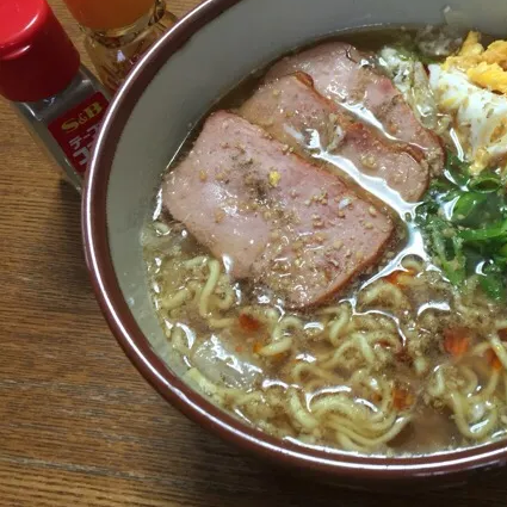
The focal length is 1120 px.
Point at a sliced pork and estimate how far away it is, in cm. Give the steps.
Pixel: (272, 211)
Endpoints: (184, 159), (368, 266)
Size in the image = √((368 - 184)² + (266 - 159)²) = 213 px
True size ≈ 6.5 cm
Depth = focal length × true size / size in the image = 1120 × 6.5 / 213 = 34.2 cm
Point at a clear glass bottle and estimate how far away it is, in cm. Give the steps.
Pixel: (127, 44)
Endpoints: (96, 68), (168, 11)
Size in the image = √((168 - 96)² + (68 - 11)²) = 92 px
True size ≈ 2.9 cm
Depth = focal length × true size / size in the image = 1120 × 2.9 / 92 = 35.3 cm
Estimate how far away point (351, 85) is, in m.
0.367
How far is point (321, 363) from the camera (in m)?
0.324
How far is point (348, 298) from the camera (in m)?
0.331
